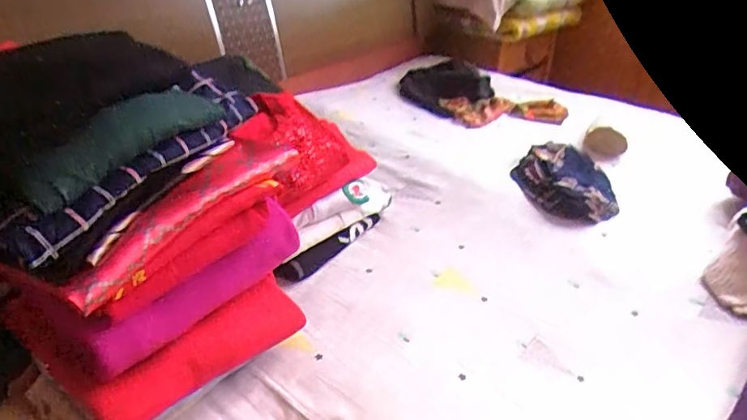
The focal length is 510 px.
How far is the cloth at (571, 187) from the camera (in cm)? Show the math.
Opposite edges: (531, 146), (614, 217)
True size ≈ 21.6 cm
Size in pixels = √((614 − 531)² + (217 − 146)²) = 109 px
Depth = focal length × true size ÷ size in pixels = 510 × 21.6 ÷ 109 = 101.1 cm
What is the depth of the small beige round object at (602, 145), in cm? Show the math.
Opposite edges: (582, 143), (628, 143)
True size ≈ 10.1 cm
Size in pixels = 628 − 582 = 46 px
Depth = focal length × true size ÷ size in pixels = 510 × 10.1 ÷ 46 = 112.0 cm
